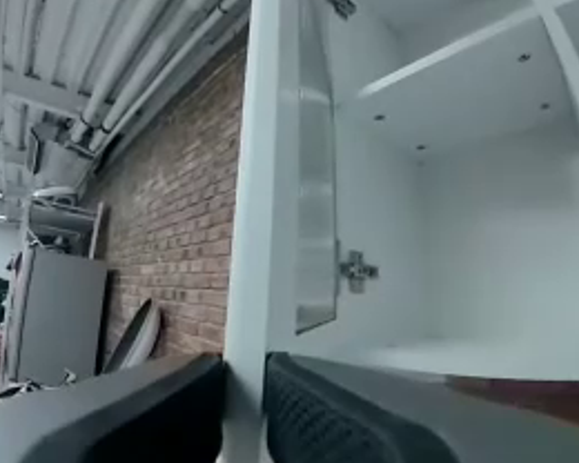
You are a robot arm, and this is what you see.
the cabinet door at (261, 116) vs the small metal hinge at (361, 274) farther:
The small metal hinge
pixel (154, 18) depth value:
5.3 ft
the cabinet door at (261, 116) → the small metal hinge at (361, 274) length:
1.1 ft
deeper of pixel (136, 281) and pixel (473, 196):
Pixel (136, 281)
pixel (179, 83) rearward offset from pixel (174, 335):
1.6 ft
